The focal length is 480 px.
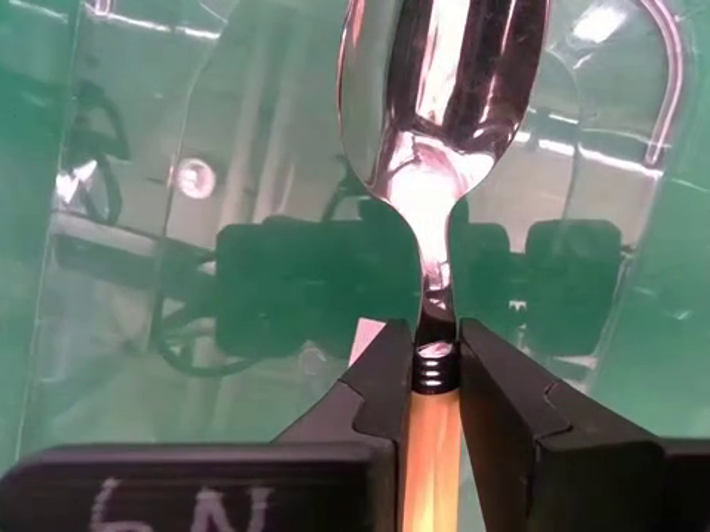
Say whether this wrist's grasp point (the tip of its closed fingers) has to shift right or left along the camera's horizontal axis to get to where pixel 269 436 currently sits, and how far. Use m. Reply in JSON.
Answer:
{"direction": "left", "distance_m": 0.044}

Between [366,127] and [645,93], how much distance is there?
2.92 inches

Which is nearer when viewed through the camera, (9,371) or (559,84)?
(559,84)

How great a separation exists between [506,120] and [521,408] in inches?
2.33

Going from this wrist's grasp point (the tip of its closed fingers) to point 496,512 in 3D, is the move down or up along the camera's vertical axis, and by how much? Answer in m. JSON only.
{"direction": "down", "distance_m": 0.023}

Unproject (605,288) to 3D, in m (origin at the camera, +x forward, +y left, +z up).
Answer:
(0.123, -0.067, -0.006)

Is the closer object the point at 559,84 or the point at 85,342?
the point at 559,84

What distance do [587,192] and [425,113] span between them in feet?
0.176

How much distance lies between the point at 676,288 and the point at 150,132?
0.145 m

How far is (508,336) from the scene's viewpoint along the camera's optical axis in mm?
128

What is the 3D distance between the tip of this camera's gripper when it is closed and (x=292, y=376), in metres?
0.049

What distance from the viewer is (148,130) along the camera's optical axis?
13.0 centimetres

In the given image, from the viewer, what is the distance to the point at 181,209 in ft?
0.434

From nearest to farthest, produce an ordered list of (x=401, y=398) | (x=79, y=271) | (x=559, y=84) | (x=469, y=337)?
(x=401, y=398) < (x=469, y=337) < (x=559, y=84) < (x=79, y=271)

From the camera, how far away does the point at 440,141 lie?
0.316 ft

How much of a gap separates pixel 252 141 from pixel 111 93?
1.51 inches

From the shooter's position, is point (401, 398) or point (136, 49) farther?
point (136, 49)

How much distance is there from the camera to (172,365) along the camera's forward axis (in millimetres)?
140

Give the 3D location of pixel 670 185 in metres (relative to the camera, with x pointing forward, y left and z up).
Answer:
(0.117, -0.081, 0.021)

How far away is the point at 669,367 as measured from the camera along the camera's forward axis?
0.125m

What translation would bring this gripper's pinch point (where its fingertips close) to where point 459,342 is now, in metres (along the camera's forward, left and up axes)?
(-0.010, -0.001, 0.002)

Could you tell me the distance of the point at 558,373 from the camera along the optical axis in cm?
12.9

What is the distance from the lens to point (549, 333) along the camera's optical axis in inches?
4.99

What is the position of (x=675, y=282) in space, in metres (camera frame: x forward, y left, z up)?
(0.121, -0.086, -0.005)

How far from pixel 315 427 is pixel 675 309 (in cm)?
11.0

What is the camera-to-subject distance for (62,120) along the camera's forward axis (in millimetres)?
132

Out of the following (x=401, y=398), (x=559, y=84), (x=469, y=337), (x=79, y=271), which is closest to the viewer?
(x=401, y=398)
